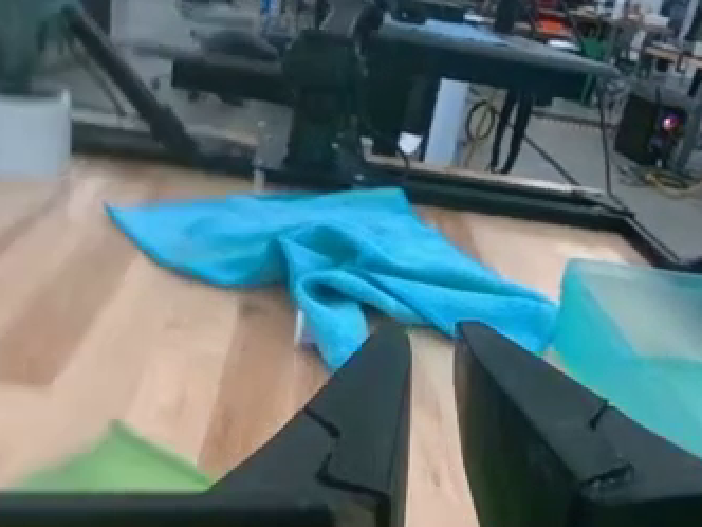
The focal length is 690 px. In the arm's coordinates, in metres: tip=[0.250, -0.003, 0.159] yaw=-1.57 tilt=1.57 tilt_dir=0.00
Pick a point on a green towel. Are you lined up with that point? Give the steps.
Green towel: at (123, 464)
Spot straight below the gripper: below the picture
Error right in the picture ≈ -0.088 m
Error up in the picture ≈ 0.165 m
Picture right, in the arm's axes = (cos(yaw), sin(yaw)) = (cos(-1.57), sin(-1.57)) = (0.001, -1.000)
Picture up, in the arm's axes = (-sin(yaw), cos(yaw)) = (1.000, 0.001)
Move = error right × picture right + error up × picture up = -0.088 × (0.001, -1.000) + 0.165 × (1.000, 0.001) = (0.165, 0.088) m
Target = tip + move = (0.250, -0.003) + (0.165, 0.088) = (0.415, 0.085) m
Distance to move = √(0.165² + 0.088²) = 0.187 m
Lined up (within 0.02 m)? 0.187 ≥ 0.02, so no
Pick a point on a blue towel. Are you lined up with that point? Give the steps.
Blue towel: at (345, 244)
Spot straight below the gripper: below the picture
Error right in the picture ≈ 0.004 m
Error up in the picture ≈ 0.388 m
Picture right, in the arm's axes = (cos(yaw), sin(yaw)) = (cos(-1.57), sin(-1.57)) = (0.001, -1.000)
Picture up, in the arm's axes = (-sin(yaw), cos(yaw)) = (1.000, 0.001)
Move = error right × picture right + error up × picture up = 0.004 × (0.001, -1.000) + 0.388 × (1.000, 0.001) = (0.388, -0.004) m
Target = tip + move = (0.250, -0.003) + (0.388, -0.004) = (0.638, -0.007) m
Distance to move = √(0.388² + (-0.004)²) = 0.388 m
Lined up (within 0.02 m)? 0.388 ≥ 0.02, so no
